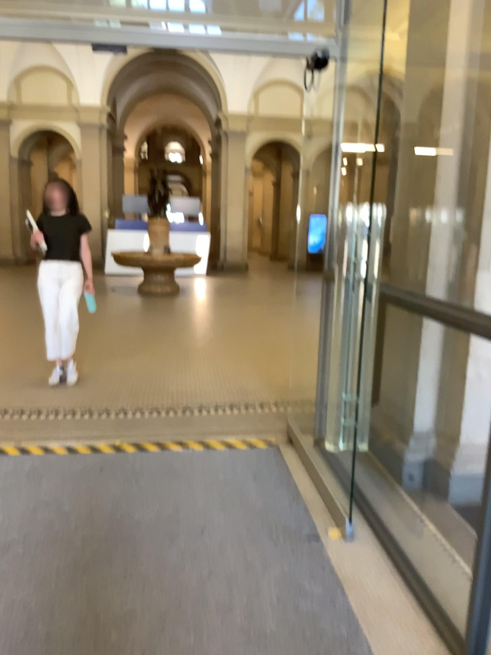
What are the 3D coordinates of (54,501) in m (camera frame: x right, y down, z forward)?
(-1.01, 0.92, 2.88)

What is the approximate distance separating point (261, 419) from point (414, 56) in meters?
2.59

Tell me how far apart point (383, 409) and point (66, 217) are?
2.99m

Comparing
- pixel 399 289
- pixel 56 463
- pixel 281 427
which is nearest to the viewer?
pixel 399 289

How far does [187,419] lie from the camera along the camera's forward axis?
413 cm

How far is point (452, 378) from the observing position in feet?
9.96

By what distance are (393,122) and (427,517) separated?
84.3 inches

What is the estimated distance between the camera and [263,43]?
321cm

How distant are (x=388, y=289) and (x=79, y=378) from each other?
3343 millimetres

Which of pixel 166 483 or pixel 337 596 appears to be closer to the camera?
pixel 337 596

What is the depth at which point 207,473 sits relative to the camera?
323cm

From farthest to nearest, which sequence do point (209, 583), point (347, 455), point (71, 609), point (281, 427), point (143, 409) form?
point (143, 409)
point (281, 427)
point (347, 455)
point (209, 583)
point (71, 609)

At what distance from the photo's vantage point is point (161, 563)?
2.36 meters

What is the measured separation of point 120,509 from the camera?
9.19 ft

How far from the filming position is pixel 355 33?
325 centimetres

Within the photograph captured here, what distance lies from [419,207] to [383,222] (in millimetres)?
241

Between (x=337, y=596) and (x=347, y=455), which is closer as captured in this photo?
(x=337, y=596)

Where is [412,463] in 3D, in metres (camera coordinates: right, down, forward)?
(0.94, 0.78, 3.13)

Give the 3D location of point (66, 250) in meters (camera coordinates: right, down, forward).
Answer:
(-1.53, -0.64, 4.69)

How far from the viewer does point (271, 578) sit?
2.28 metres

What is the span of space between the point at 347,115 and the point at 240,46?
2.49ft

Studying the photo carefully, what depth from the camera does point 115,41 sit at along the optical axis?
312 cm
